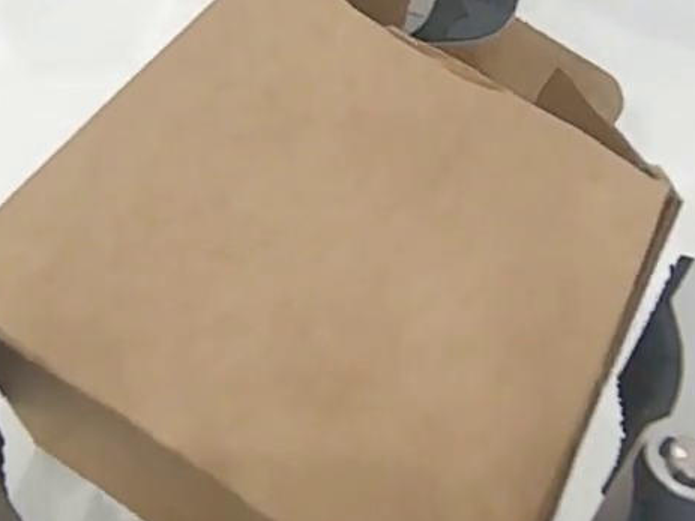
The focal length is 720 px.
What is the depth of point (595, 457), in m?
0.18
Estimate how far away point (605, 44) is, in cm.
25.3
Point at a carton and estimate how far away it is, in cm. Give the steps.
Position in the image: (317, 265)
Edges: (104, 105), (580, 445)
Apparent size = √((580 − 104)² + (445 − 105)²) = 585 px
True size ≈ 8.4 cm
Distance from the camera = focal length × true size ÷ apparent size = 720 × 8.4 ÷ 585 = 10.3 cm
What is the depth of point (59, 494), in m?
0.15
